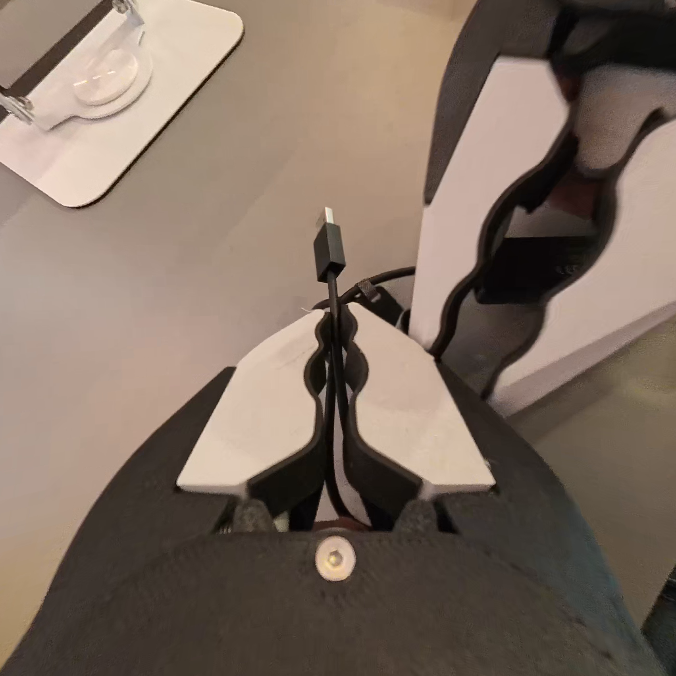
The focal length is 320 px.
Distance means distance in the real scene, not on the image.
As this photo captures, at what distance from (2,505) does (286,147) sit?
29.7 centimetres

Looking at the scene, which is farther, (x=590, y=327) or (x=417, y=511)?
(x=590, y=327)

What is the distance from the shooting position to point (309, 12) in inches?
10.77

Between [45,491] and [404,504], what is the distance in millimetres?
235

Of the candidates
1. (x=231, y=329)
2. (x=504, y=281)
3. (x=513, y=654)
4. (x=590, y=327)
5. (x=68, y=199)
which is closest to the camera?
(x=513, y=654)

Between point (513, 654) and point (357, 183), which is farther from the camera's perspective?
point (357, 183)

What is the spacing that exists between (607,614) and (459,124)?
11.3 cm

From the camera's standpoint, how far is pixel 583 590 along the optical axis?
0.05m

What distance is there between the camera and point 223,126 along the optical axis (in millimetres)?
254

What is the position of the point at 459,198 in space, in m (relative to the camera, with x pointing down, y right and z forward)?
(-0.042, 0.037, 0.096)

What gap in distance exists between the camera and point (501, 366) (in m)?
0.10

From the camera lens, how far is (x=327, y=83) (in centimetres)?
24.6

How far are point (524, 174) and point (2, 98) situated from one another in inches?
15.16

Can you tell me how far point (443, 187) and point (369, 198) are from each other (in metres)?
0.12

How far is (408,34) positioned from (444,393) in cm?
29.8

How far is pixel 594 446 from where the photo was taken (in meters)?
0.15

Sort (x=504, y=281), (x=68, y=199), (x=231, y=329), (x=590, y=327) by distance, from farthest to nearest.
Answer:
(x=68, y=199) > (x=231, y=329) > (x=504, y=281) > (x=590, y=327)

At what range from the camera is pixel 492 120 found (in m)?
0.09

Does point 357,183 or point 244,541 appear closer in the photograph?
point 244,541

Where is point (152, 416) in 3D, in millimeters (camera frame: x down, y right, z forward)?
(47, -113, 194)

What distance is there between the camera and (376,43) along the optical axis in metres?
0.25

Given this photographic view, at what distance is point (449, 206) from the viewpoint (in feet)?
0.32

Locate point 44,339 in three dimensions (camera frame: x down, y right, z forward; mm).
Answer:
(1, -207, 226)
